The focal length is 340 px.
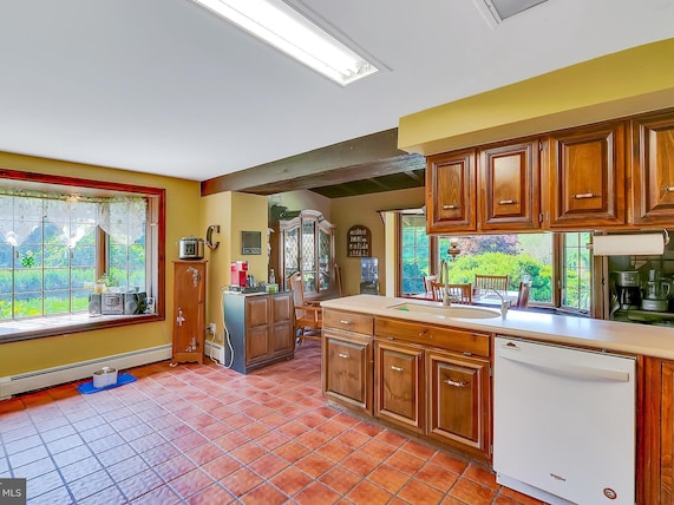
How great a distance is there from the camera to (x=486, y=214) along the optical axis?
90.7 inches

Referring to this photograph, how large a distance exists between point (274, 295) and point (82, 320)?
208 cm

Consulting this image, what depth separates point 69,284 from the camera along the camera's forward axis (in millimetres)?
3772

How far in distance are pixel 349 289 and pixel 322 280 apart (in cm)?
66

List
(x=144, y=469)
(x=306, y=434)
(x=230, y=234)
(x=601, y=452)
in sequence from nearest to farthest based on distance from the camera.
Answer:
(x=601, y=452)
(x=144, y=469)
(x=306, y=434)
(x=230, y=234)

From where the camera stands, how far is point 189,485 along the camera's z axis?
6.33 feet

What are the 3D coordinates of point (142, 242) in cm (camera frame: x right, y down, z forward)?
(-246, -13, 417)

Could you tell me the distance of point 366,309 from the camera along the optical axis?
268 cm

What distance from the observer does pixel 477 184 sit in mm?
2330

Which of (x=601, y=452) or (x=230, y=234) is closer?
(x=601, y=452)

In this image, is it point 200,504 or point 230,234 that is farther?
point 230,234

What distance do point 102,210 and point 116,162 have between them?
32.2 inches

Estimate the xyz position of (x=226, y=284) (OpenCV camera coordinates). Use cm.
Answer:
(-137, 40, 412)

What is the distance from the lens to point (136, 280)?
164 inches

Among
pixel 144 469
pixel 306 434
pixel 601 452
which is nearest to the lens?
pixel 601 452

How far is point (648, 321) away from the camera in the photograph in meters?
3.45

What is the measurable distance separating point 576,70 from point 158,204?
13.4 ft

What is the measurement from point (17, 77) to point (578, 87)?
9.60ft

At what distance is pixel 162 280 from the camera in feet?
13.3

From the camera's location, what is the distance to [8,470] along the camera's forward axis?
79.2 inches

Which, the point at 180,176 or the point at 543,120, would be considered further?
the point at 180,176

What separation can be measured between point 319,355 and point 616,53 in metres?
3.91

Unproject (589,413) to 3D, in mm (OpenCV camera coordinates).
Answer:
(1253, 802, 1748)
